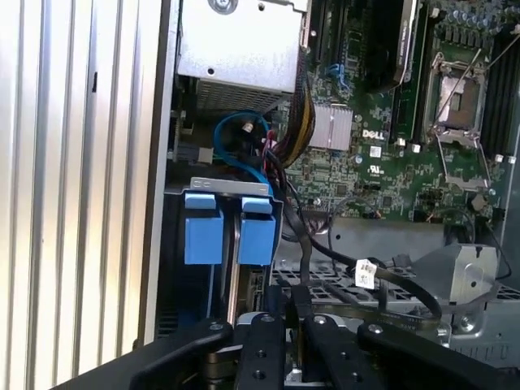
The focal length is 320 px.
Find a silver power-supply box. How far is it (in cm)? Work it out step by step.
Position in the image: (239, 44)
Endpoints: (179, 56), (297, 56)
Apparent size = 297 - 179 = 118 px
True size: about 6.2 cm
Depth = focal length * true size / apparent size = 320 * 6.2 / 118 = 16.8 cm
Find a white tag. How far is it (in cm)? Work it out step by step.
Position in the image: (366, 270)
Endpoints: (363, 287), (367, 259)
Apparent size = sqrt((367 - 363)^2 + (287 - 259)^2) = 28 px
True size: about 1.9 cm
Depth = focal length * true size / apparent size = 320 * 1.9 / 28 = 21.7 cm
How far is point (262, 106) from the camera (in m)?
0.212
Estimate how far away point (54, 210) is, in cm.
30.4
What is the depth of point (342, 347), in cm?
9.4
